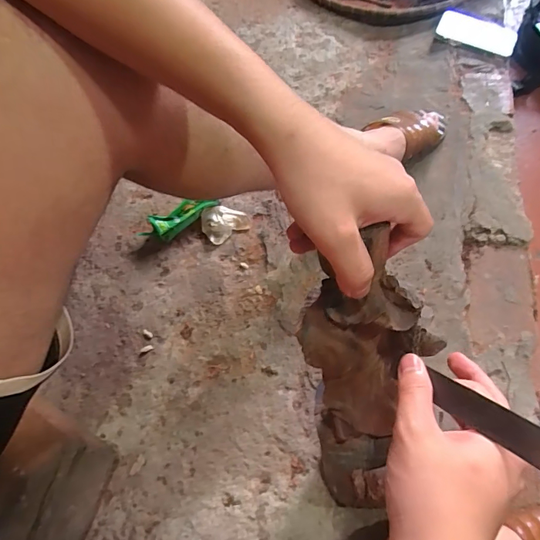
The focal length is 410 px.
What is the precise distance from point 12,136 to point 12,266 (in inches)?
3.78

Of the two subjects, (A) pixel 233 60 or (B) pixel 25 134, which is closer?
(A) pixel 233 60

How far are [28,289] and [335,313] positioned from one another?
9.27 inches

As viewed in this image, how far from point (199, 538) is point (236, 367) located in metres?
0.20

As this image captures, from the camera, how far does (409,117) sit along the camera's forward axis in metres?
0.62

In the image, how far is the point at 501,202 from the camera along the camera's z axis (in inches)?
22.98

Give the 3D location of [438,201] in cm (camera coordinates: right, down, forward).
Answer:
(26.7, -10.8, 60.5)

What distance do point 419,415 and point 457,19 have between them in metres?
0.77

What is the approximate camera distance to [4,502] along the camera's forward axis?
0.48m

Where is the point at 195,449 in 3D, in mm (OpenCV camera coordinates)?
(-93, 235, 561)

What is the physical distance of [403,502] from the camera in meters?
0.21

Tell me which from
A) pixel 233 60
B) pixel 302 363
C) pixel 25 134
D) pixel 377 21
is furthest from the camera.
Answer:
pixel 377 21

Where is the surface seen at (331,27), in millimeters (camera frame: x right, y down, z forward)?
(129, -495, 796)

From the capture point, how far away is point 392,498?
0.21 meters

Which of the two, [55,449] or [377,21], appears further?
[377,21]

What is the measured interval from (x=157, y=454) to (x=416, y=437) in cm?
43.7

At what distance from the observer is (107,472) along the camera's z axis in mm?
547

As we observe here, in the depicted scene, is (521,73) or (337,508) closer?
(337,508)

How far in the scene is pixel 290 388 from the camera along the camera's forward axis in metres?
0.56

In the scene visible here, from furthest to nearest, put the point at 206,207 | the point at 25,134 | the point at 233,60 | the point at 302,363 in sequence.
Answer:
the point at 206,207 → the point at 302,363 → the point at 25,134 → the point at 233,60

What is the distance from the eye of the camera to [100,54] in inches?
10.78

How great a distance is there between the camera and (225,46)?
0.22 meters

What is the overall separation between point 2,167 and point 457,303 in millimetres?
524
